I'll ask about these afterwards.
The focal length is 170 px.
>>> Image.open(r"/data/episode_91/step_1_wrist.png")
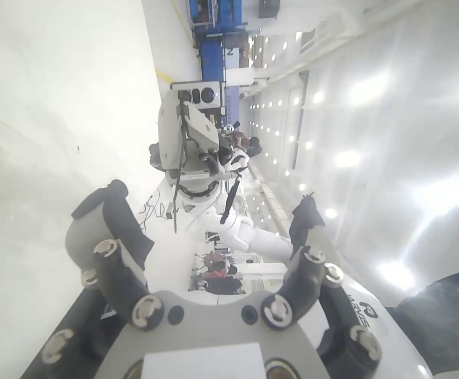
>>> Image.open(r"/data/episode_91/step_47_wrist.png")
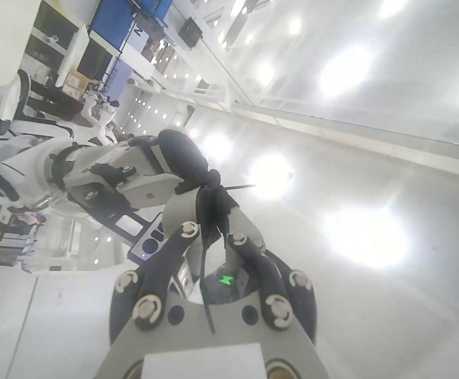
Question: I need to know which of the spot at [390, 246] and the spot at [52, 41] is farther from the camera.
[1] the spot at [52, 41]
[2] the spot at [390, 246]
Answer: 2

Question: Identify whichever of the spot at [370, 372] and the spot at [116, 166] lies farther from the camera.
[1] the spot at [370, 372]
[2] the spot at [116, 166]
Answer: 1

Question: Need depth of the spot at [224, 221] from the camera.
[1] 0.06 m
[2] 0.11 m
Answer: 2

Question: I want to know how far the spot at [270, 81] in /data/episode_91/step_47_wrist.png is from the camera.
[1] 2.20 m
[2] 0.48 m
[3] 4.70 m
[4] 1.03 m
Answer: 3

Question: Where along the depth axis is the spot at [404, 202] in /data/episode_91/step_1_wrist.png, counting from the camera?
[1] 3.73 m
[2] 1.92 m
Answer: 1

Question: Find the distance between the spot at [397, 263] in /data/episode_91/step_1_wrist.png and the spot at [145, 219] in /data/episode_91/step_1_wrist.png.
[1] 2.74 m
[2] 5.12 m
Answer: 2

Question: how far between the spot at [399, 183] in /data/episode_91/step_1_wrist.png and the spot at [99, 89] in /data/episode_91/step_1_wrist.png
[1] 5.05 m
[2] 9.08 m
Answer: 1

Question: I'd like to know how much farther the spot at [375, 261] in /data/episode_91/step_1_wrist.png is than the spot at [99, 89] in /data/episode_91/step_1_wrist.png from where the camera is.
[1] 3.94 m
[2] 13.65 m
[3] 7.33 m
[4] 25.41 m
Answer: 1

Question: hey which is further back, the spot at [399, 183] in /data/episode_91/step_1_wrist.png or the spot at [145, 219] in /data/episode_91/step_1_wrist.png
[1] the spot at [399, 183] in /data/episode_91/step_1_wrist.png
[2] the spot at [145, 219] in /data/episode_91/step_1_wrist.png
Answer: 1

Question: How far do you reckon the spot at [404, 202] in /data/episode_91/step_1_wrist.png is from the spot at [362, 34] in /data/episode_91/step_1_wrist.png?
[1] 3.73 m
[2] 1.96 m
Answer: 1

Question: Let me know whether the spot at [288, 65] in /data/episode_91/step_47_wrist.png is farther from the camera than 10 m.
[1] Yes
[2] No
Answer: 2

